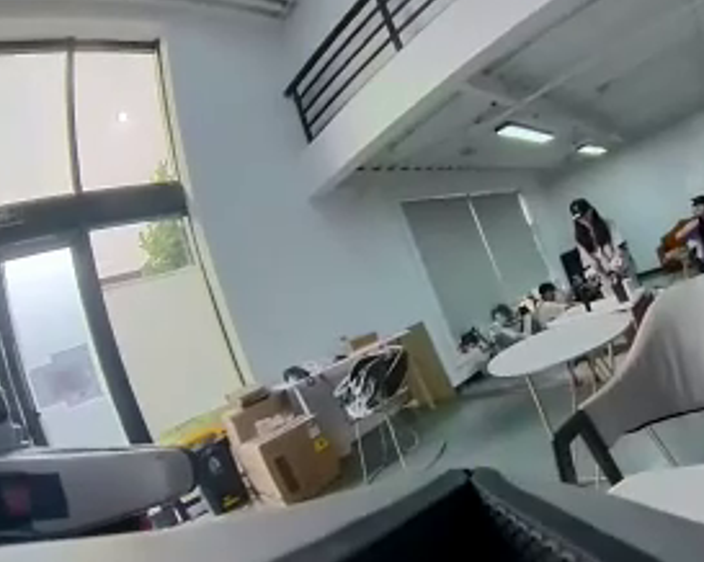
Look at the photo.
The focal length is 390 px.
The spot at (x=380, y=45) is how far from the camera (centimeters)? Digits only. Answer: 316.2
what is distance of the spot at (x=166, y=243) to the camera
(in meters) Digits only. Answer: 3.704
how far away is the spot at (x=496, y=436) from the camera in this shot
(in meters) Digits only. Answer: 2.200
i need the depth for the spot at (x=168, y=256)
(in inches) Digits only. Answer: 145.3
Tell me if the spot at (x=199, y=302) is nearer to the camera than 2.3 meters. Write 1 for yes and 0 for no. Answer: 0
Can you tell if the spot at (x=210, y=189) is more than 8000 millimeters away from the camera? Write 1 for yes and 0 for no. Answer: 0
